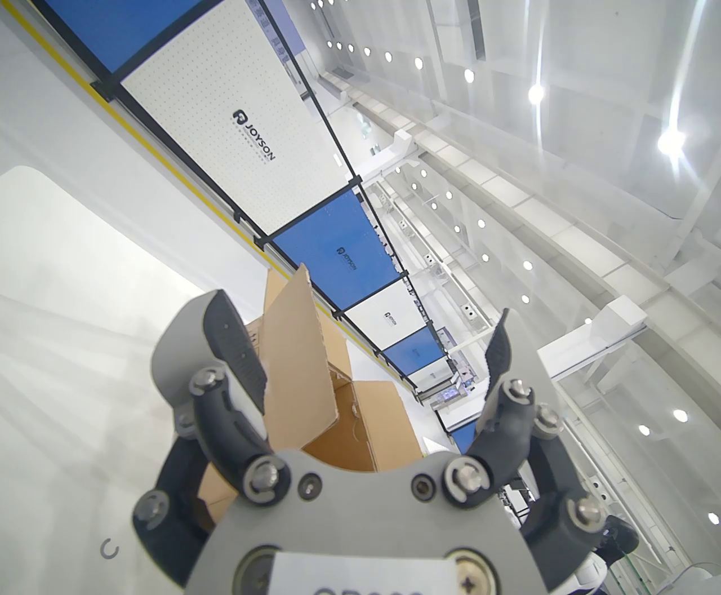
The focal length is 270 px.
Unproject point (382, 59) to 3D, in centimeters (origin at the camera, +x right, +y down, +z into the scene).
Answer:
(57.0, -899.8, 972.5)

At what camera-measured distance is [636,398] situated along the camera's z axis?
23.214 feet

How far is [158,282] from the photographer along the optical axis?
470mm

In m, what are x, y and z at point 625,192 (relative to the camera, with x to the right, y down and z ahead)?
(6.460, -2.632, 6.272)

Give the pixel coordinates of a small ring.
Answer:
(108, 549)

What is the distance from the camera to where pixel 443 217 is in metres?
9.958

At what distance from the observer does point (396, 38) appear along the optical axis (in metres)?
8.616

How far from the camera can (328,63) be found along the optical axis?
10059 mm

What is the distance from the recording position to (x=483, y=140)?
861.3 centimetres

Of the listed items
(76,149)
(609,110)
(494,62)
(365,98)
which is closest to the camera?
(76,149)

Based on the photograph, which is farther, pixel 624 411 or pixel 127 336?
pixel 624 411

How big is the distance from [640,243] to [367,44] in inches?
440.93

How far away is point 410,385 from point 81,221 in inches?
253.64

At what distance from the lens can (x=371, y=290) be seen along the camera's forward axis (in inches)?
145.29

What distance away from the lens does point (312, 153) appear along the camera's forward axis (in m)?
2.236

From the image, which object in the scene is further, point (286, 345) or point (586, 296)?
point (586, 296)

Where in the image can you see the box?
(337, 416)

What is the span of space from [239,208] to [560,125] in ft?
27.663

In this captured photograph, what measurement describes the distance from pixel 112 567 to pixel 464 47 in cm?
1075.0
